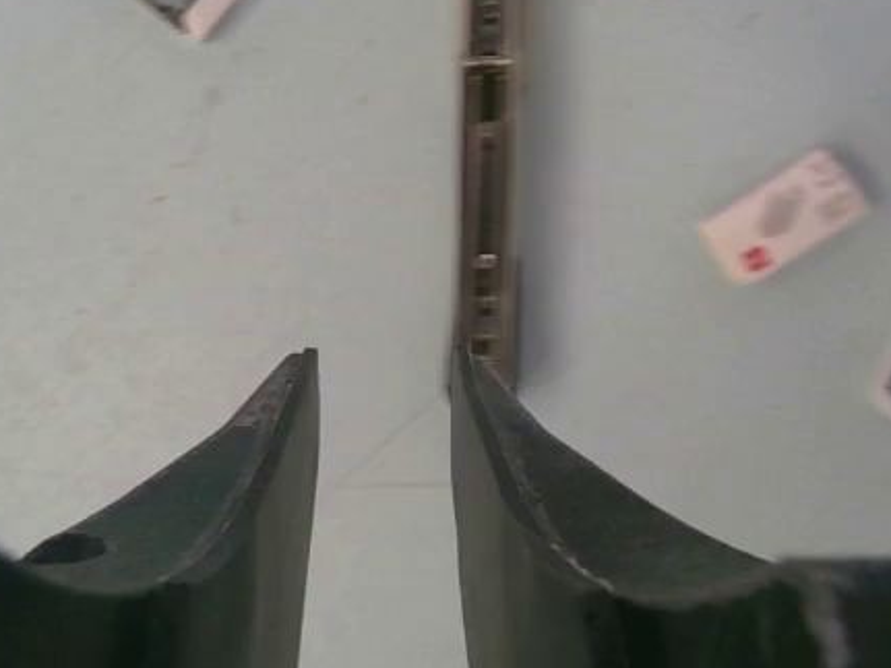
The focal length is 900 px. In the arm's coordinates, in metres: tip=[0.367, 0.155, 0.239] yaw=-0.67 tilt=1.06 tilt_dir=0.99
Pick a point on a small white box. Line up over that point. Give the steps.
Small white box: at (807, 203)
Spot straight below the gripper: (475, 400)
Error right in the image ≈ 0.129 m
Error up in the image ≈ 0.073 m
Image right, in the arm's axes = (cos(yaw), sin(yaw)) = (cos(-0.67), sin(-0.67)) = (0.784, -0.621)
Image up, in the arm's axes = (-sin(yaw), cos(yaw)) = (0.621, 0.784)
Move = error right · image right + error up · image up = 0.129 · (0.784, -0.621) + 0.073 · (0.621, 0.784) = (0.146, -0.023) m
New position = tip + move = (0.367, 0.155) + (0.146, -0.023) = (0.513, 0.132) m
Distance to move = √(0.146² + (-0.023)²) = 0.148 m
Lined up already (within 0.02 m)? 0.148 ≥ 0.02, so no
